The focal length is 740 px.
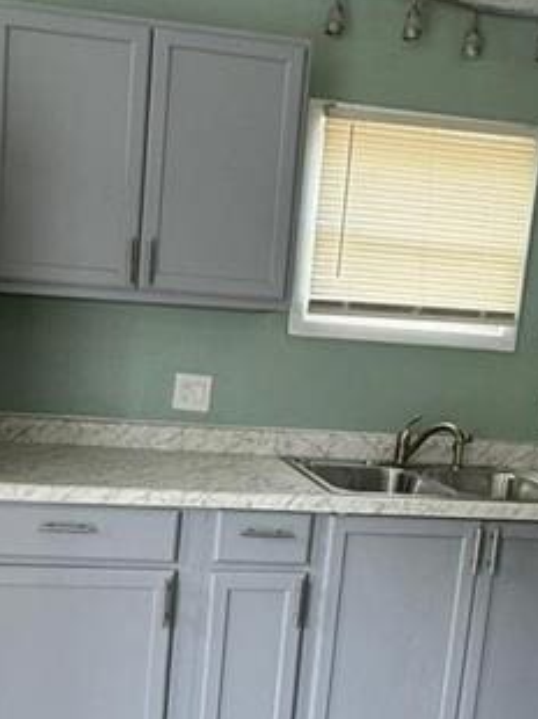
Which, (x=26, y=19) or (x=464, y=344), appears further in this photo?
(x=464, y=344)

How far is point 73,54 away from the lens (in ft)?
7.01

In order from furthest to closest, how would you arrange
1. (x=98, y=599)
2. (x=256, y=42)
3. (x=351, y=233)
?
1. (x=351, y=233)
2. (x=256, y=42)
3. (x=98, y=599)

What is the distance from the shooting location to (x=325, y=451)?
2.64 metres

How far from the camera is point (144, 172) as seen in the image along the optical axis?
86.3 inches

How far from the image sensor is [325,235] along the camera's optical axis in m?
2.63

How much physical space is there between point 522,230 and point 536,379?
1.76 ft

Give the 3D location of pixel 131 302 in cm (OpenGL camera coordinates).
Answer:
(-46, 17, -236)

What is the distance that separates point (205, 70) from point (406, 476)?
4.73 ft

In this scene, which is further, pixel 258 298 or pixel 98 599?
pixel 258 298

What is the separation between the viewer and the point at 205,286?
226cm

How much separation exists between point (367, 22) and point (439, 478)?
5.11 feet

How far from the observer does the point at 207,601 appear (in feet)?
6.47

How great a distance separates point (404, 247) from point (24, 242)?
131 centimetres

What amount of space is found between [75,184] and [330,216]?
91 cm

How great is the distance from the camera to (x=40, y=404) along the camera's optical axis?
238cm

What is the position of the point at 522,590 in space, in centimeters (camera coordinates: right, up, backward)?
(72, -68, -218)

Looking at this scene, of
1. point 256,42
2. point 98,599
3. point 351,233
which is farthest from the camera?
point 351,233

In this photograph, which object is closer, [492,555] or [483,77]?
[492,555]

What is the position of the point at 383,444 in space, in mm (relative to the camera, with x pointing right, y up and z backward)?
(393, -319, -2690)

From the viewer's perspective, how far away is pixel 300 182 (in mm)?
2363

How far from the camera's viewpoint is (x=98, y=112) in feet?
7.07

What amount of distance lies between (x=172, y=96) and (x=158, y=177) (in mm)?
233
